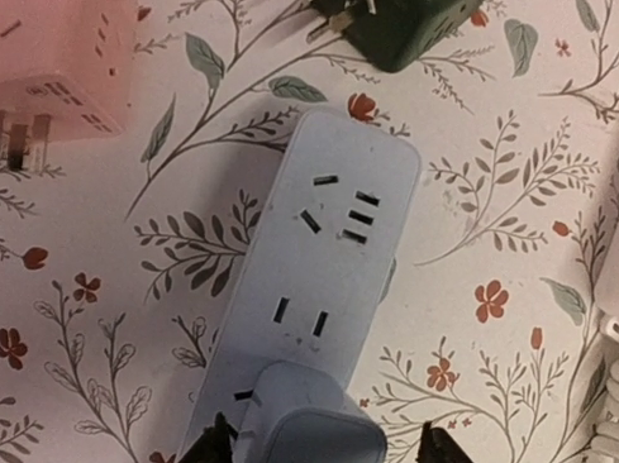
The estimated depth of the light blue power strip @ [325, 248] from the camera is 13.2 cm.
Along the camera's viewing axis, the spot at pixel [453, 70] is 17.1 cm out.
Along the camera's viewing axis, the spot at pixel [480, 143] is 16.8 cm out.
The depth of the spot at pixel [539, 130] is 17.2 cm.
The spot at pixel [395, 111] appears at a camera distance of 16.6 cm.
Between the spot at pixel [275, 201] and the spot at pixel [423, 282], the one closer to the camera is the spot at pixel [275, 201].
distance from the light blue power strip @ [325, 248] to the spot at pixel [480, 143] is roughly 8.6 cm
